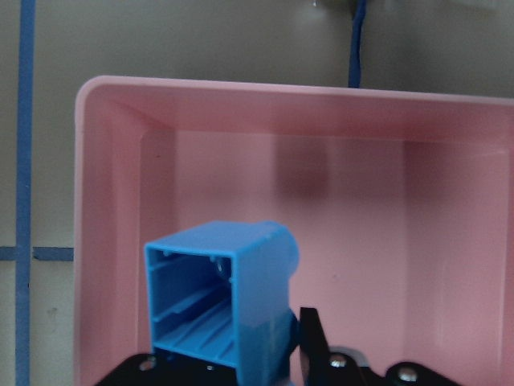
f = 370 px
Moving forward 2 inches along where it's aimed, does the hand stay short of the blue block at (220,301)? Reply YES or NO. NO.
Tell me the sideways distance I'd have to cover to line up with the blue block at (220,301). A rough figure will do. Left 3 centimeters.
